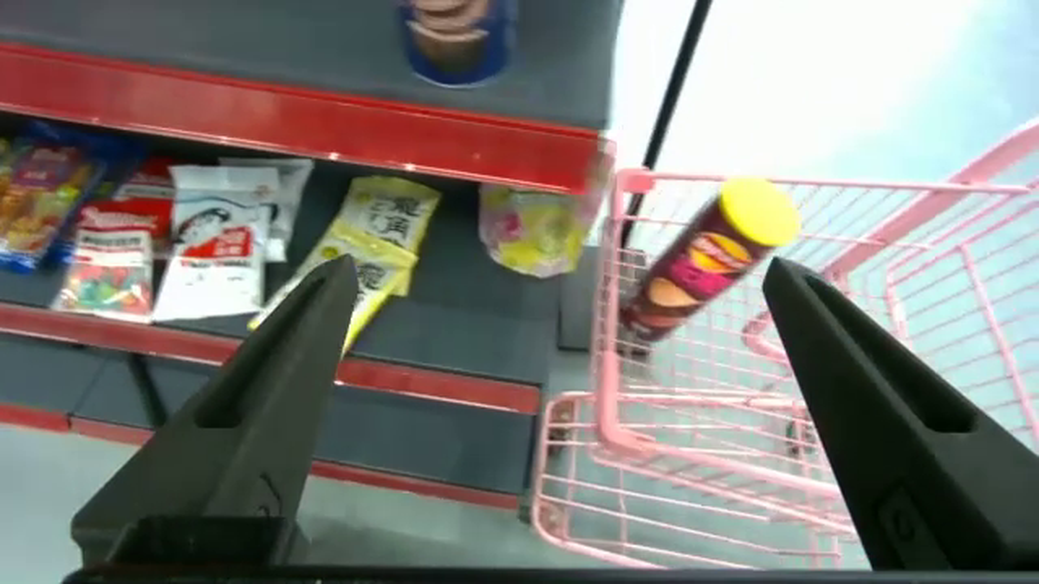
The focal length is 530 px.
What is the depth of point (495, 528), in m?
1.05
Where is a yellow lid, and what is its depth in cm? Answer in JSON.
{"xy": [758, 210], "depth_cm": 43.5}
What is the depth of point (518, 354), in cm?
68.2
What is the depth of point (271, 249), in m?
0.71
